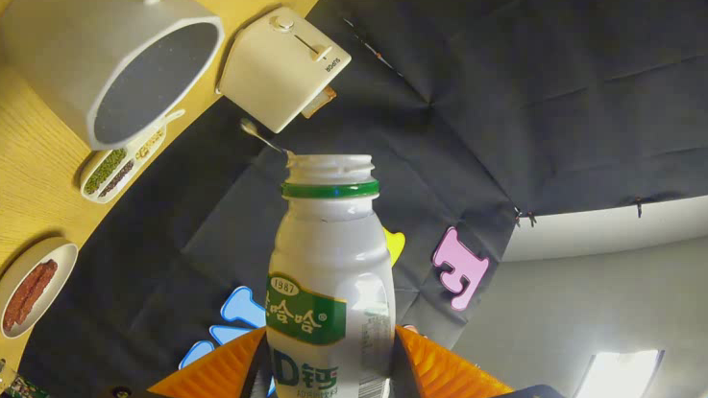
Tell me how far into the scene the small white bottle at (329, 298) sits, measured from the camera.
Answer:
10 centimeters
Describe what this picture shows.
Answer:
A gripper with orange fingers is at a white bottle with a green label, with a cream toaster-like box, dishes of food and colourful letter shapes against black sheeting and a wooden surface behind it.
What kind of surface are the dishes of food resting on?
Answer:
They are on a light, yellowish wooden surface.
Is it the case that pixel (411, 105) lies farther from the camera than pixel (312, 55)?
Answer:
yes
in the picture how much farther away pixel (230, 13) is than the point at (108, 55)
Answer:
25 centimeters
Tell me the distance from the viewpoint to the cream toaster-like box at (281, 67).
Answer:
42 centimeters
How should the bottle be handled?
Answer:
Keep it upright and grip its body gently, since its top is open and anything inside could spill.
